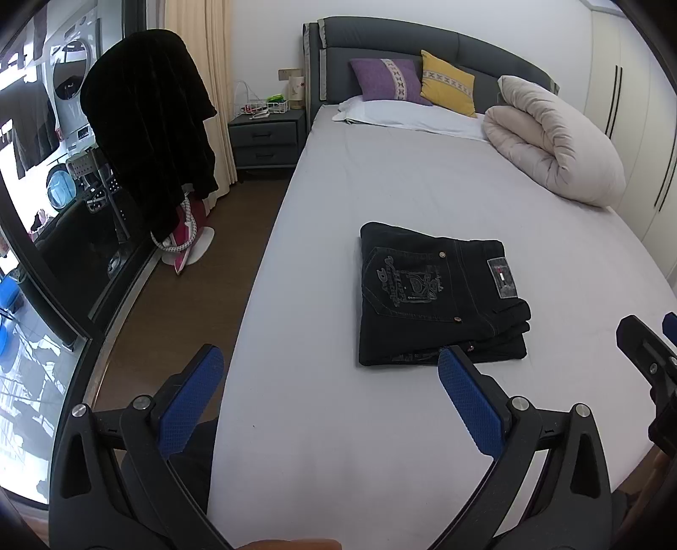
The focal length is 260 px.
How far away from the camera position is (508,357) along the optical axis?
0.44 metres

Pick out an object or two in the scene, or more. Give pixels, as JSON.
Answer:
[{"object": "bed", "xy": [339, 444]}, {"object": "brown floor", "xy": [178, 305]}]
